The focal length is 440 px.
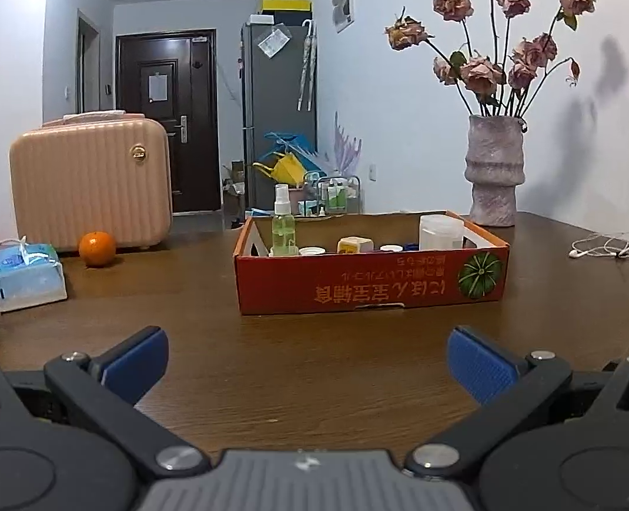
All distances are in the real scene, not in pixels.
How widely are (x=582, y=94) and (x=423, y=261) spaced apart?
0.68 m

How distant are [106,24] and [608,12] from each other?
15.314ft

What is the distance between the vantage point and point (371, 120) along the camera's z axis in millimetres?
2163

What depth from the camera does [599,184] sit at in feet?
2.63

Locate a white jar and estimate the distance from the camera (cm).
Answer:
[440, 230], 56.3 cm

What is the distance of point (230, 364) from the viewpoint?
15.39 inches

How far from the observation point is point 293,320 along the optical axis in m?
0.48

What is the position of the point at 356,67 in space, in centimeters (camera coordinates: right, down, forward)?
(23.9, -104.6, 229.6)

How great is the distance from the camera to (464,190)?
4.560 feet

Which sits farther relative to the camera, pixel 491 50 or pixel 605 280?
pixel 491 50

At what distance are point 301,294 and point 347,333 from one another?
0.07 m

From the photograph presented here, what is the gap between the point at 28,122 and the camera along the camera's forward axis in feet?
7.69

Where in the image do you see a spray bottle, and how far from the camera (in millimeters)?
(284,221), 598 millimeters

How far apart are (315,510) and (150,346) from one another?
0.286 ft

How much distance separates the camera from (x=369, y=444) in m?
0.28

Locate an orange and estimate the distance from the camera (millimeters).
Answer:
(97, 248), 647 millimeters

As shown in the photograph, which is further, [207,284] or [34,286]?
[207,284]

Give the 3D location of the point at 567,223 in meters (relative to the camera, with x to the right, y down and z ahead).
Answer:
(0.603, -0.067, 0.921)

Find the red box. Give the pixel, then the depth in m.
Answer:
[371, 282], 0.487 m

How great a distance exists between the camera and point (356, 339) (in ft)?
1.43

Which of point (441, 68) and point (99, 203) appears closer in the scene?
point (99, 203)
